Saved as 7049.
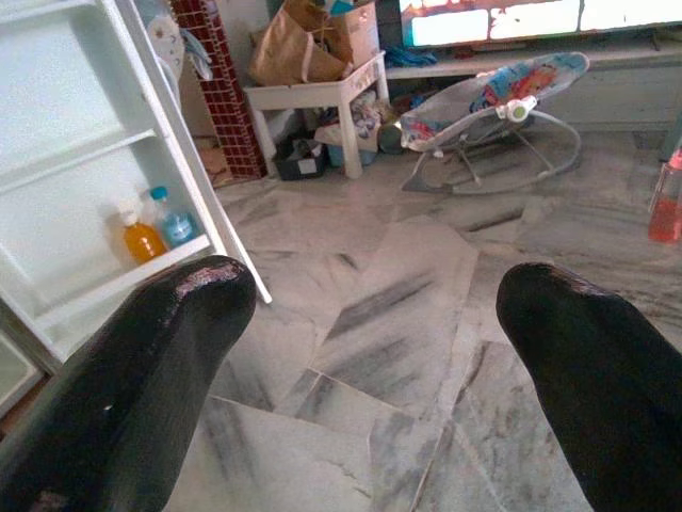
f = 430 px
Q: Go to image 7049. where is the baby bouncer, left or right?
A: right
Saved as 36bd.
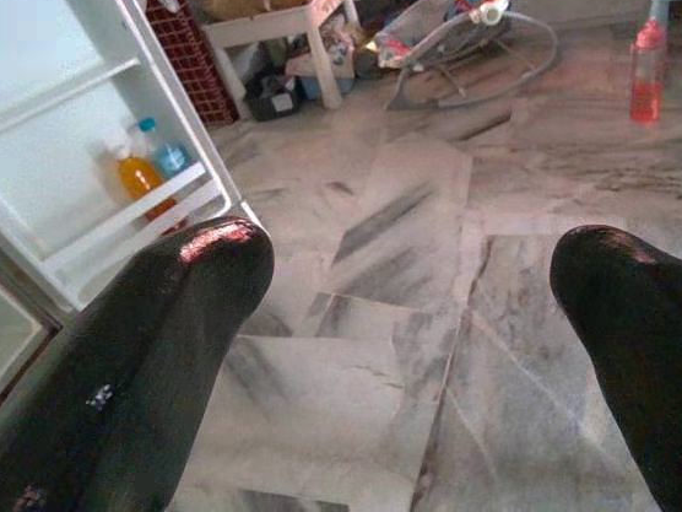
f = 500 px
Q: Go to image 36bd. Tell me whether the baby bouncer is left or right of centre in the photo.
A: right
